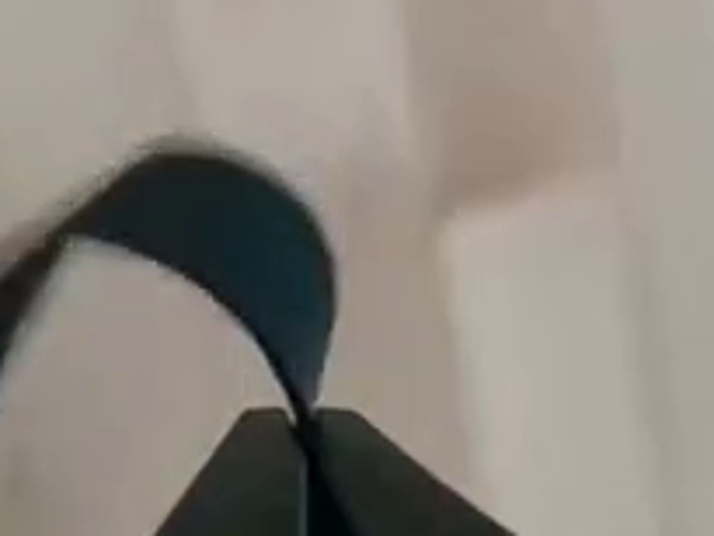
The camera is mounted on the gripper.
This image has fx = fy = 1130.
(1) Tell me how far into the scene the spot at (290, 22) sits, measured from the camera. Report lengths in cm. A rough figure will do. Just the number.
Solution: 22
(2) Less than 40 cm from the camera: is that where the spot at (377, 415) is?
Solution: yes
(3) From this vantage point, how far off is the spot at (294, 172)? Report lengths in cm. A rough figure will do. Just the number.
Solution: 22
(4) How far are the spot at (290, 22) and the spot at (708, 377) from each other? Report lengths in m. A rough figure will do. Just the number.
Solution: 0.12
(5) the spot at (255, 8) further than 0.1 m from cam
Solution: yes
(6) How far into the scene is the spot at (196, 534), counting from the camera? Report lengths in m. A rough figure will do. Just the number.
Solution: 0.08
